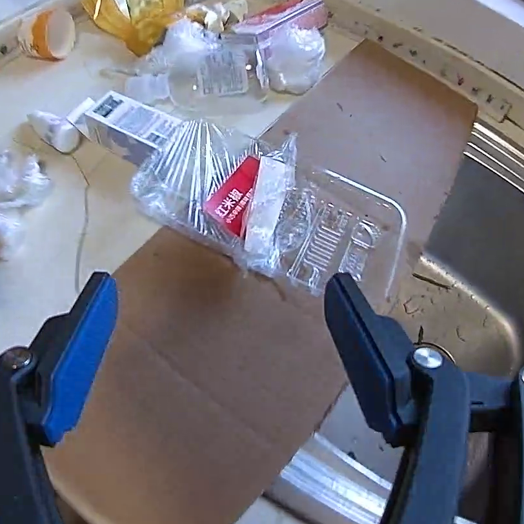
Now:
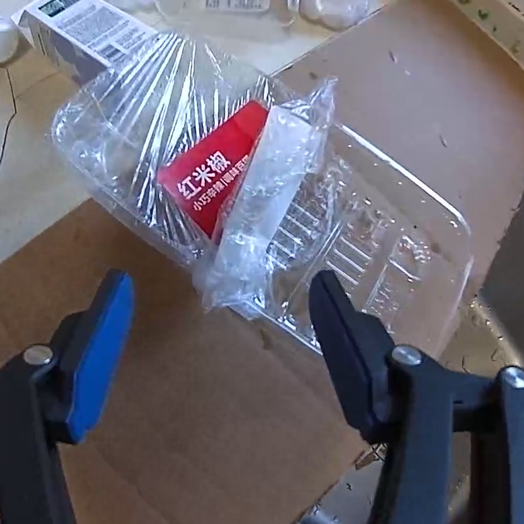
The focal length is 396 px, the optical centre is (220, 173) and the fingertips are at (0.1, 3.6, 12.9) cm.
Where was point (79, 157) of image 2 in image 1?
[148, 206]
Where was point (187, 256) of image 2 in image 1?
[228, 247]
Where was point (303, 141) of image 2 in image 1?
[282, 173]
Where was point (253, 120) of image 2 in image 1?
[251, 167]
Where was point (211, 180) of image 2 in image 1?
[233, 205]
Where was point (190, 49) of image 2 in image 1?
[204, 129]
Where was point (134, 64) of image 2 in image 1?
[172, 144]
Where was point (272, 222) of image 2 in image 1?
[272, 221]
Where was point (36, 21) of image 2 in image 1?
[94, 121]
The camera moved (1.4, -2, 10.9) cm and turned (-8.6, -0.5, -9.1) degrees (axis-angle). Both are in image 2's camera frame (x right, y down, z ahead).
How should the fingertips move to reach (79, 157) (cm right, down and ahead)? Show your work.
Match in image 1: (148, 206)
Lens distortion: too large to triangulate
Depth by eye ≈ 15.2 cm
Right of the camera ≈ -5.7 cm
Down from the camera ≈ -0.6 cm
Offset = (right, down, depth) - fingertips = (-5.7, -0.6, 15.2) - (0.1, 3.6, 12.9) = (-5.8, -4.2, 2.3) cm
Between the fingers? no
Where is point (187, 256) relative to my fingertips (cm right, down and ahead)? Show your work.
Match in image 1: (228, 247)
Lens distortion: small
With the camera's turn undone = (228, 247) rotated by (8.6, 0.5, 9.1) degrees = (224, 188)
Shift in y = 188 - 256 = -68 px
Pixels from centre = 188 - 173 = 15 px
Depth = (focal length * move down - pixels from centre * move ahead) / shift = (396 * (-2) - 15 * 10.9) / (-68) = (-792 - 163.5) / (-68) = -955.5 / (-68) = 14.1 cm
Right of the camera = (x - centre x) * depth / focal length = (187 - 220) * 14.1 / 396 = -1.2 cm
Down from the camera = (y - centre y) * depth / focal length = (256 - 173) * 14.1 / 396 = 3.0 cm
Offset = (right, down, depth) - fingertips = (-1.2, 3.0, 14.1) - (0.1, 3.6, 12.9) = (-1.3, -0.6, 1.2) cm
Between the fingers? maybe
